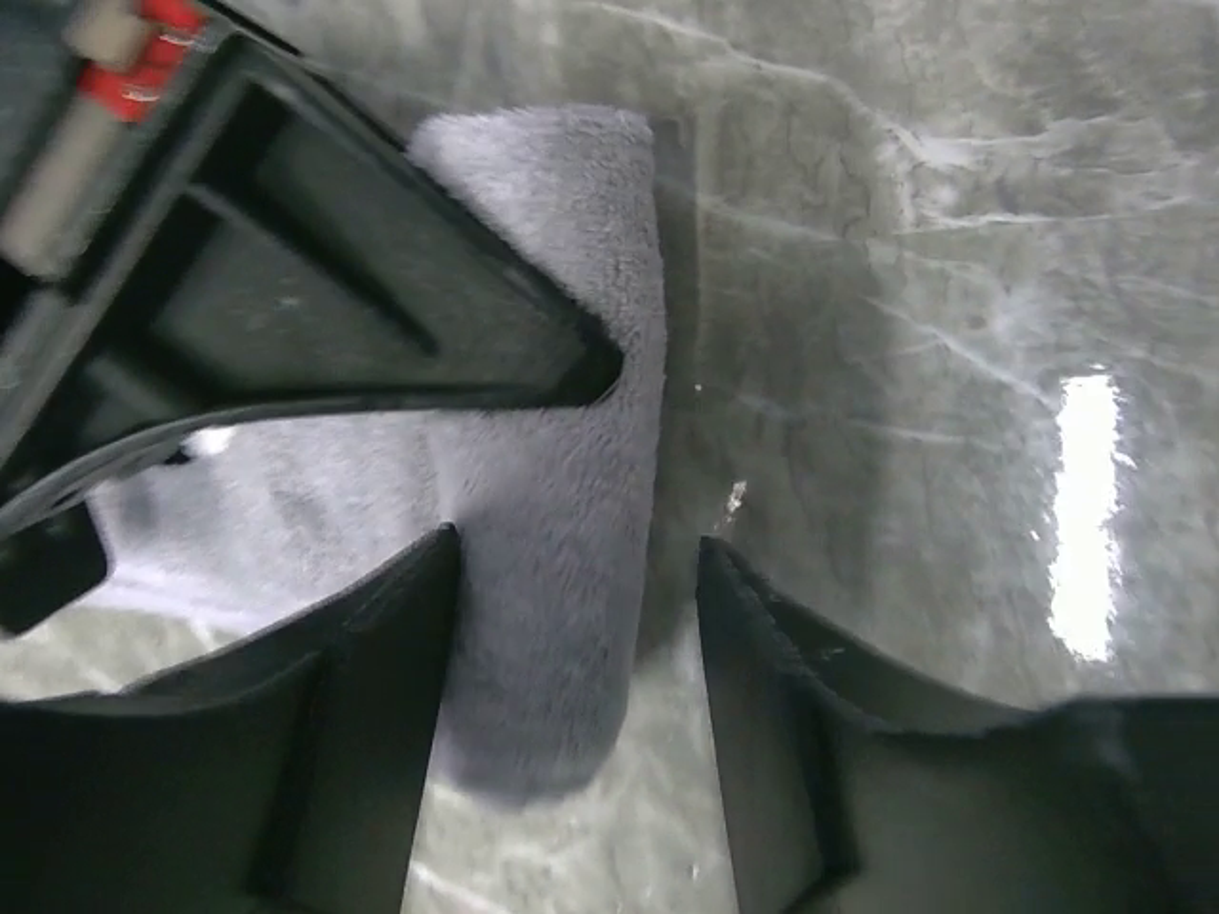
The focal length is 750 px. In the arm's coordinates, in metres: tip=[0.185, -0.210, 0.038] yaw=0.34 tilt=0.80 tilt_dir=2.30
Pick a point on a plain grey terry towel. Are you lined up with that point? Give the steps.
Plain grey terry towel: at (235, 537)
Spot straight below the gripper: (577, 550)
Offset right in the picture ≈ -0.127 m
Offset up in the picture ≈ -0.018 m
Picture right, in the arm's axes = (cos(yaw), sin(yaw)) = (cos(0.34), sin(0.34)) = (0.943, 0.333)
Picture up, in the arm's axes = (-sin(yaw), cos(yaw)) = (-0.333, 0.943)
Move = offset right × picture right + offset up × picture up = -0.127 × (0.943, 0.333) + (-0.018) × (-0.333, 0.943) = (-0.114, -0.059) m
Goal = tip + move = (0.185, -0.210) + (-0.114, -0.059) = (0.071, -0.269) m
Distance to move = √((-0.114)² + (-0.059)²) = 0.128 m
Lined up (within 0.02 m)? 0.128 ≥ 0.02, so no
